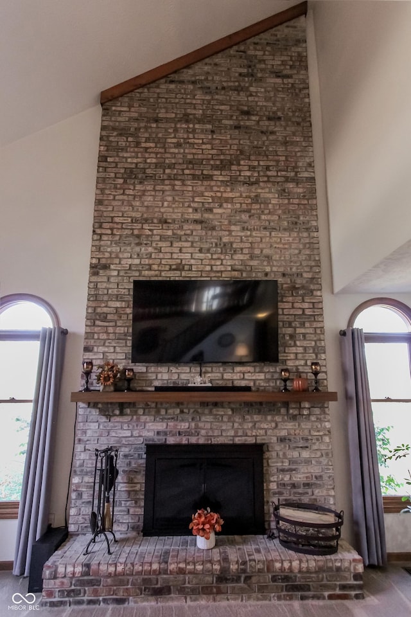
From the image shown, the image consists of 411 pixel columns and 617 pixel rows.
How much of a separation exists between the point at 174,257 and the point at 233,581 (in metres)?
2.85

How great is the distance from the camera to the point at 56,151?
392cm

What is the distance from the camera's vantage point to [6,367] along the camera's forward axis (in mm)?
3551

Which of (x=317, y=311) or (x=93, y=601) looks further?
(x=317, y=311)

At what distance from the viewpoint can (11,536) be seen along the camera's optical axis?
320 centimetres

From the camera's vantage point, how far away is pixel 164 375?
3451 millimetres

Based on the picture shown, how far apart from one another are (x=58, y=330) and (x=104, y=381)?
697mm

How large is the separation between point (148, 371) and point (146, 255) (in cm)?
120

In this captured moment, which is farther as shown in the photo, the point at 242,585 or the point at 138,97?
the point at 138,97

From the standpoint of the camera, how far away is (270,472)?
3295 mm

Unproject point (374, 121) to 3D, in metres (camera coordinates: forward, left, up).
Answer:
(3.01, -1.43, 1.59)

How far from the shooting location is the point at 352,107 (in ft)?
11.3

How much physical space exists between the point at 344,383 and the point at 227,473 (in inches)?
57.4

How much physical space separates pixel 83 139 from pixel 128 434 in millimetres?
3240

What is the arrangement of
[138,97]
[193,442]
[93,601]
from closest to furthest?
[93,601], [193,442], [138,97]

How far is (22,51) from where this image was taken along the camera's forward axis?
3238mm

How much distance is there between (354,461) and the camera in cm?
329

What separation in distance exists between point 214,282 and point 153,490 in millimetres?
2006

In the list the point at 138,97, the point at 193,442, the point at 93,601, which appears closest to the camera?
the point at 93,601

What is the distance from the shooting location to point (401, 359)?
3766 mm

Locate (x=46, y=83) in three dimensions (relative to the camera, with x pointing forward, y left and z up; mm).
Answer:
(3592, 1611, 2282)

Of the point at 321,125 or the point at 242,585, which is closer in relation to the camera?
the point at 242,585

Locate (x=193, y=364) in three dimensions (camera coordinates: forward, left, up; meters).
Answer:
(3.48, 0.12, -0.55)
